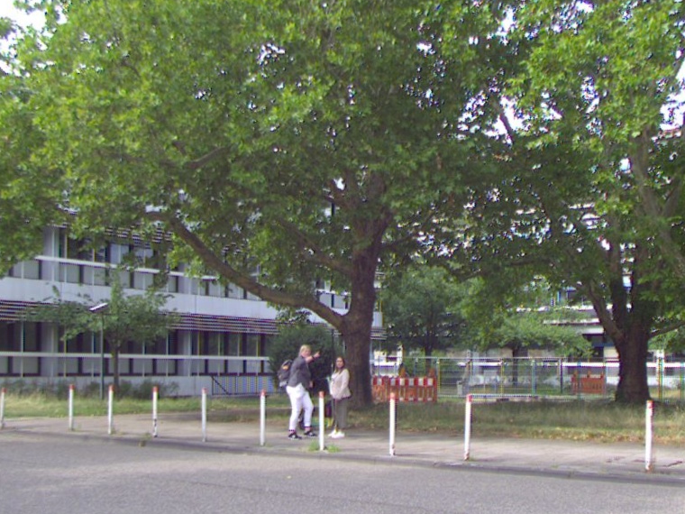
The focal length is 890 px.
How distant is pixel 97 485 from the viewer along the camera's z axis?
10171 millimetres

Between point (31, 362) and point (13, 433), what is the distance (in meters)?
17.5

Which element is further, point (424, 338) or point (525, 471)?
point (424, 338)

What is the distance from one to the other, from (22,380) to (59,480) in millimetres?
23054

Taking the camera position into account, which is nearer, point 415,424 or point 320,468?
point 320,468

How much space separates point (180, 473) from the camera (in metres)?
11.2

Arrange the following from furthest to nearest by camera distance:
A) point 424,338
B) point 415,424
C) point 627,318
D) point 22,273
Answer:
point 424,338 → point 22,273 → point 627,318 → point 415,424

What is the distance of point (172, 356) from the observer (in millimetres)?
41004

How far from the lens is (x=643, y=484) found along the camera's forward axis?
10.6m

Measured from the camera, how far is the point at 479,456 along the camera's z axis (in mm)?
12909

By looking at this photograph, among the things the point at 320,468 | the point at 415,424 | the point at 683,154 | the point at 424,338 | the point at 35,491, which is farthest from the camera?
the point at 424,338

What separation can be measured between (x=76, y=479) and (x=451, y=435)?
838cm

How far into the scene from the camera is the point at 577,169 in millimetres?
22970

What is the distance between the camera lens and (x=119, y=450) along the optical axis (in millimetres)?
14437

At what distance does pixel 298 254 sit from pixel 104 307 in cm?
765

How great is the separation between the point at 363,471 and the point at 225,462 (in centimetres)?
223

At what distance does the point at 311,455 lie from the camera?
13.9m

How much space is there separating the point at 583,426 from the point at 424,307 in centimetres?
3714

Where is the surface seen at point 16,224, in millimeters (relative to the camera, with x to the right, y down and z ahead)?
(-7627, -720, 20838)

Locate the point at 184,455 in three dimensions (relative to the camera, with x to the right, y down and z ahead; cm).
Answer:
(-246, 297, 1357)

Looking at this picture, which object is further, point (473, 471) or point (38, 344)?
point (38, 344)

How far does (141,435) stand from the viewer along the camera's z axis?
16.4 meters

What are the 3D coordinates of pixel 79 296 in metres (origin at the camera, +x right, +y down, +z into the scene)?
(-10.64, 1.53, 35.91)
